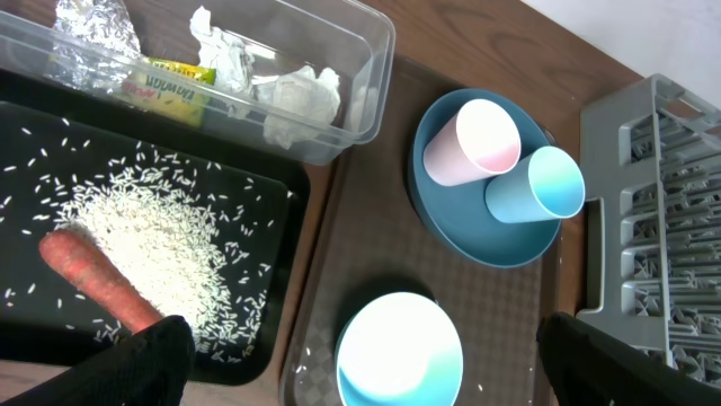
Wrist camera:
Operator: Where does the pink cup located at (471, 152) sit laterally compared with the fingertips? Measure in m. Leave out the unit. Positive means right.
Robot: 0.105
Operator: Left or right of the claw is the brown tray located at (381, 257)?
Robot: right
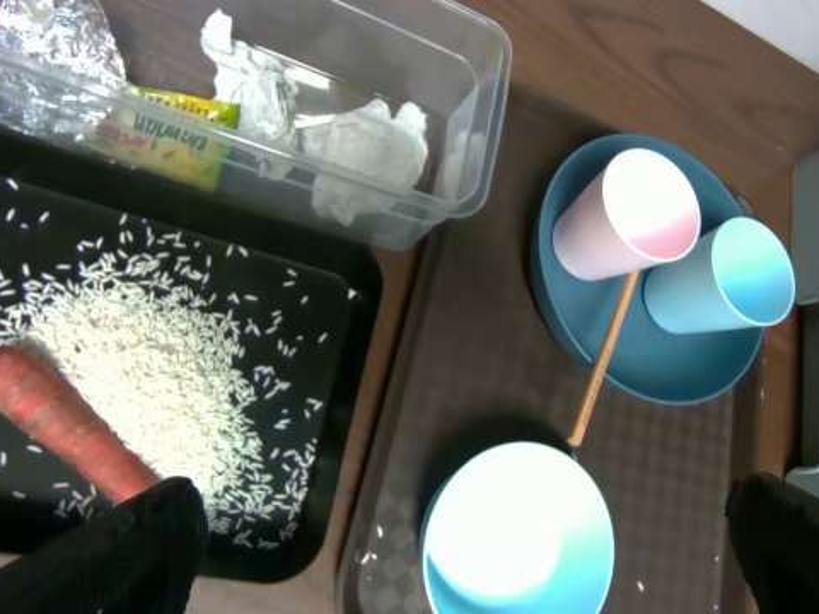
Operator: Where does the pink cup located at (627, 227) sit laterally compared with the fingertips? Measure in m. Leave out the unit. Count right as positive.
Robot: 0.105
Operator: Left or right of the claw is the brown tray located at (487, 382)?
Robot: right
